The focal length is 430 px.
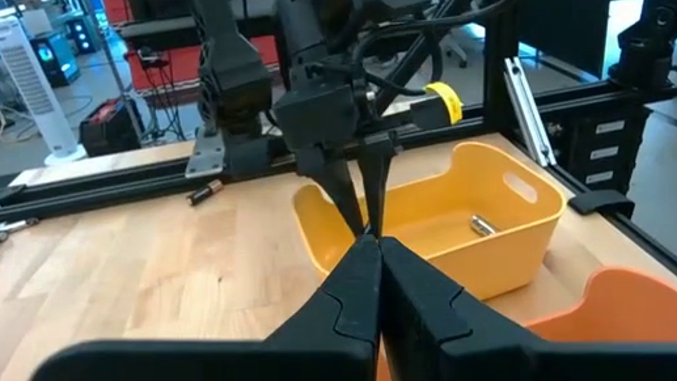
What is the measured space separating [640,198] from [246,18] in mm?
1673

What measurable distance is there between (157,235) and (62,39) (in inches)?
196.83

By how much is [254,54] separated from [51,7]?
5410mm

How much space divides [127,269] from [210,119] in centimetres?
20.7

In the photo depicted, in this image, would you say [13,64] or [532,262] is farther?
[13,64]

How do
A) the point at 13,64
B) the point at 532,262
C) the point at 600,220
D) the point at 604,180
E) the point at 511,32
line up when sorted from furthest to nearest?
the point at 13,64
the point at 604,180
the point at 511,32
the point at 600,220
the point at 532,262

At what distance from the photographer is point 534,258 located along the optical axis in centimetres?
33.1

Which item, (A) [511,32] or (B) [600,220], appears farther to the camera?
(A) [511,32]

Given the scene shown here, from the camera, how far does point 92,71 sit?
171.63 inches

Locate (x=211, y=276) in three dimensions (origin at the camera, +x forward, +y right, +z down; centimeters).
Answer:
(42.1, -12.5, 8.5)

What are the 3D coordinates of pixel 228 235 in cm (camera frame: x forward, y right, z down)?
(47.8, -12.3, 5.0)

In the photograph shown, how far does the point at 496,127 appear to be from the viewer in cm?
59.9

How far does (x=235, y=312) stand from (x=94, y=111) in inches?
97.10

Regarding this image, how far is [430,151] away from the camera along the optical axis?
584mm

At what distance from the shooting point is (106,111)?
235.5 cm

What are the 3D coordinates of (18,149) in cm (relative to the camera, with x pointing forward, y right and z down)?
(315.4, -237.5, -30.2)

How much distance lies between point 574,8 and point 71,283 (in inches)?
130.34

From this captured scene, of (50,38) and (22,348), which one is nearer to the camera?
(22,348)

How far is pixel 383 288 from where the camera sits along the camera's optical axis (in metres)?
0.084

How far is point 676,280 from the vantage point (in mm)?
340

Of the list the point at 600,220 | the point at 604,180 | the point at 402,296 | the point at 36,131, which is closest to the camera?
the point at 402,296

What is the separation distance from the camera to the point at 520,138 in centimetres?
56.5

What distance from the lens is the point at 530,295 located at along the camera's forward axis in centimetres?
34.8
